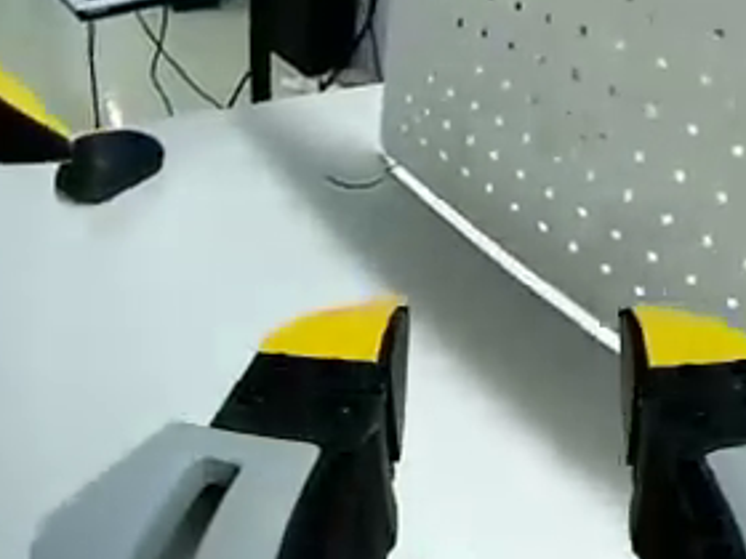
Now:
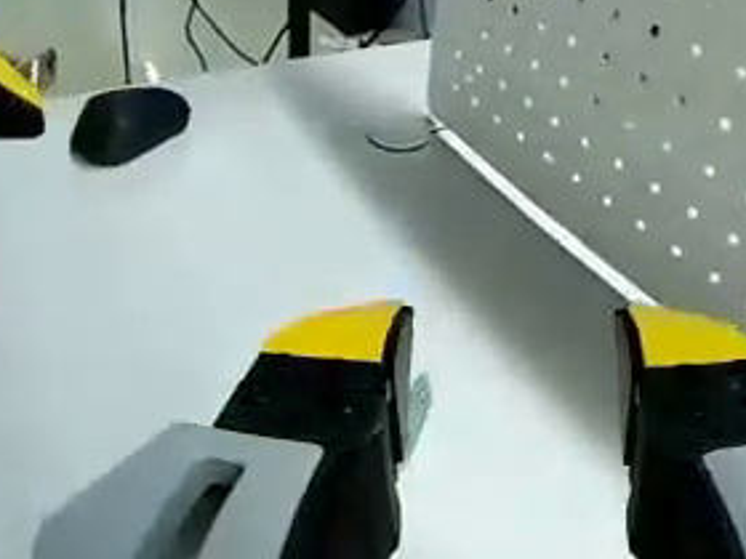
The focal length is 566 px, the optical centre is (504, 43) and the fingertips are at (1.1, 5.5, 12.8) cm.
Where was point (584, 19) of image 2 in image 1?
[532, 72]
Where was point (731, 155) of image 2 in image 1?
[683, 202]
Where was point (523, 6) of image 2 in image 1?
[472, 57]
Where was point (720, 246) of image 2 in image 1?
[679, 285]
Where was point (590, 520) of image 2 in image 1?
[555, 529]
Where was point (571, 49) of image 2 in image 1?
[519, 98]
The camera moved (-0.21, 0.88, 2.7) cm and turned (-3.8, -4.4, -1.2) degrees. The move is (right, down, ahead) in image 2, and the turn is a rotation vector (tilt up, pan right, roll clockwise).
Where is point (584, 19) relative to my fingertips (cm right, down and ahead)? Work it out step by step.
Same point in image 1: (532, 72)
Lens distortion: small
Without the rotation = (532, 72) rotated by (3.8, 4.4, 1.2) degrees = (576, 36)
Disparity in y = 36 − 19 = 17 px
Pixels from centre = 36 − 43 = -7 px
Depth = (focal length × move down − pixels from centre × move ahead) / disparity = (566 × 0.88 − (-7) × 2.7) / 17 = (498.08 − (-18.9)) / 17 = 516.98 / 17 = 30.4 cm
Right of the camera = (x − centre x) × depth / focal length = (584 − 504) × 30.4 / 566 = 4.3 cm
Down from the camera = (y − centre y) × depth / focal length = (19 − 43) × 30.4 / 566 = -1.3 cm
From the fingertips = (right, down, depth) − fingertips = (4.3, -1.3, 30.4) − (1.1, 5.5, 12.8) = (3.2, -6.8, 17.6) cm
If I closed now, would that point be between the fingertips? no
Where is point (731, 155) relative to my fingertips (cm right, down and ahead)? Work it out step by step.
Same point in image 1: (683, 202)
Lens distortion: too large to triangulate
Estimated depth ≈ 24.2 cm
Right of the camera ≈ 10.5 cm
Down from the camera ≈ 5.2 cm
From the fingertips = (right, down, depth) − fingertips = (10.5, 5.2, 24.2) − (1.1, 5.5, 12.8) = (9.4, -0.3, 11.4) cm
If I closed now, would that point be between the fingertips? no
